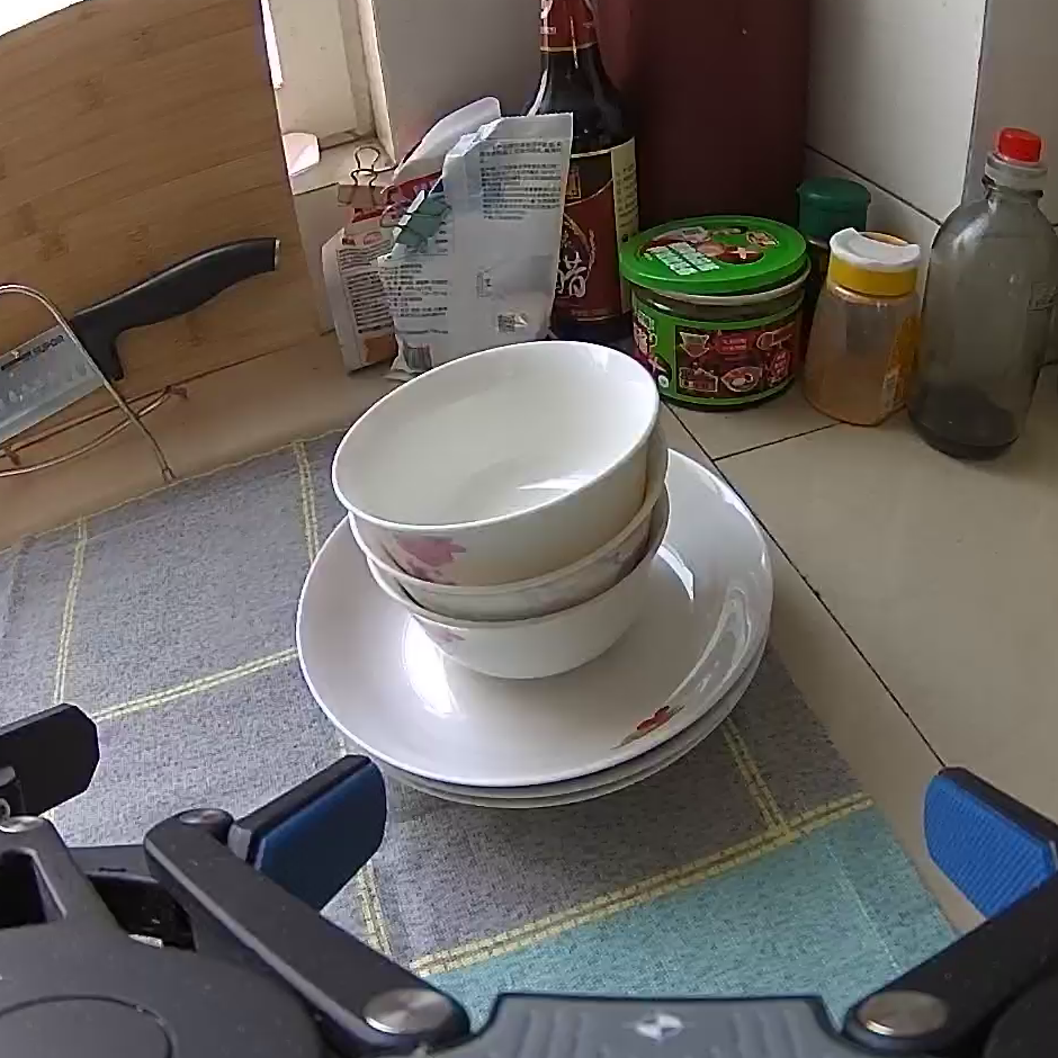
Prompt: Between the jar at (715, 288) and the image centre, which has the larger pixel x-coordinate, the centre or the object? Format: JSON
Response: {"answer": "the object"}

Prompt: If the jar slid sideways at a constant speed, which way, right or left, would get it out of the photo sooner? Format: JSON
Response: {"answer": "right"}

